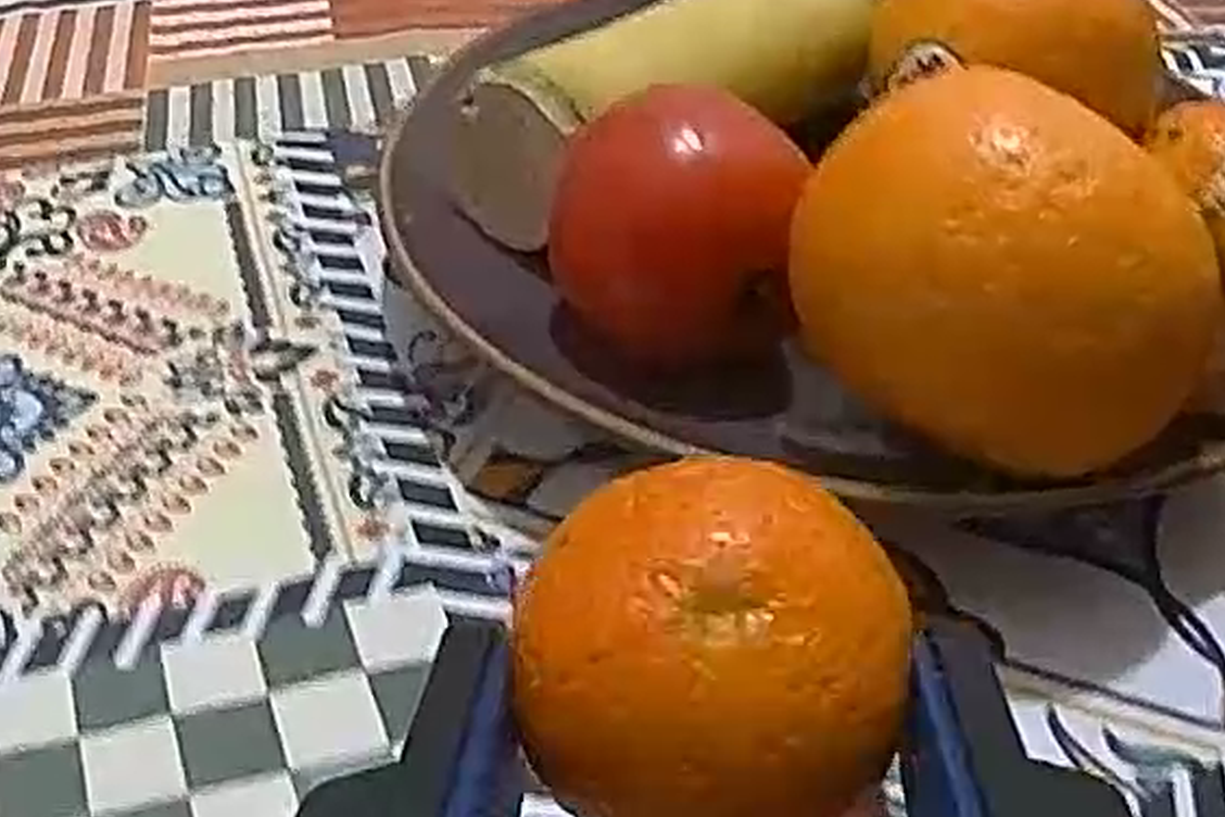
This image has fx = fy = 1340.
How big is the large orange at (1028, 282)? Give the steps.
True span ≈ 6.4 cm
Edges: (816, 176), (1204, 371)
Apparent span = √((1204 - 816)² + (371 - 176)²) = 434 px
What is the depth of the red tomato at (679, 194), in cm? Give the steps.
True span ≈ 4.7 cm
Edges: (649, 364), (698, 88)
Apparent span = √((698 - 649)² + (364 - 88)²) = 280 px
Distance = focal length × true span / apparent span = 1340 × 4.7 / 280 = 22.5 cm
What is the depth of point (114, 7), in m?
0.753
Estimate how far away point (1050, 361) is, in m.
0.179
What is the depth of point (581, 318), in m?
0.228
